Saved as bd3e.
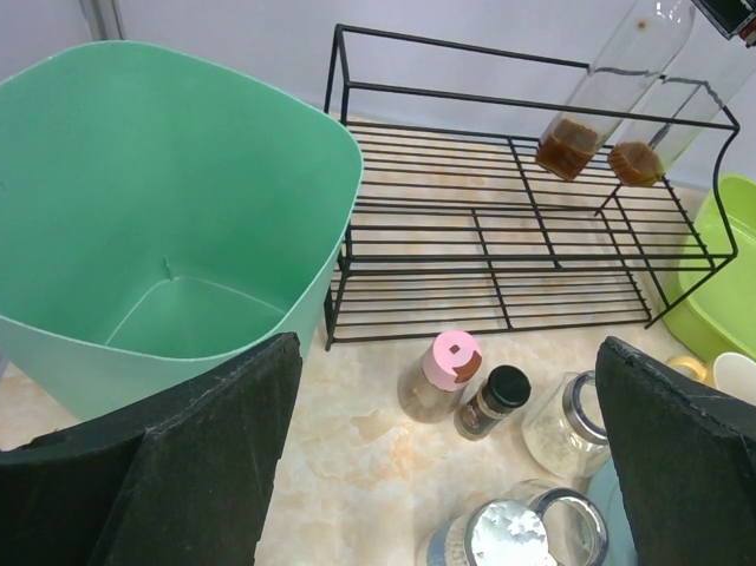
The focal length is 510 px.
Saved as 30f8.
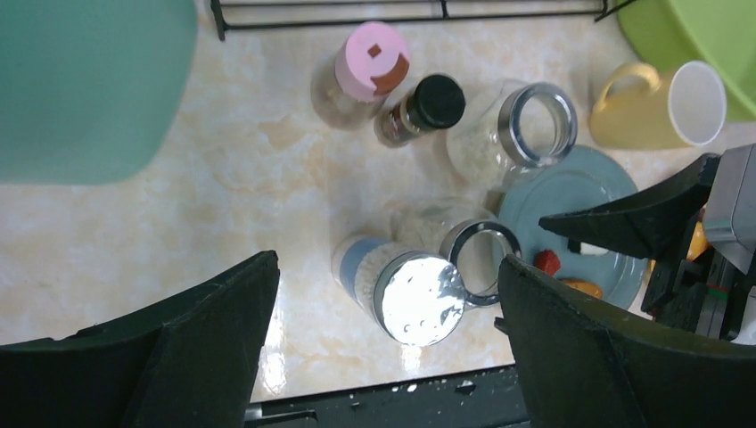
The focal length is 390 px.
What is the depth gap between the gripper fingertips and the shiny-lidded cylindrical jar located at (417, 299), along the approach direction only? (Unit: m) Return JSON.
{"result_m": 0.027}

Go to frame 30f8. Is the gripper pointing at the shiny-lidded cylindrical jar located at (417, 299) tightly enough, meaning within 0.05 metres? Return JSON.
{"result": false}

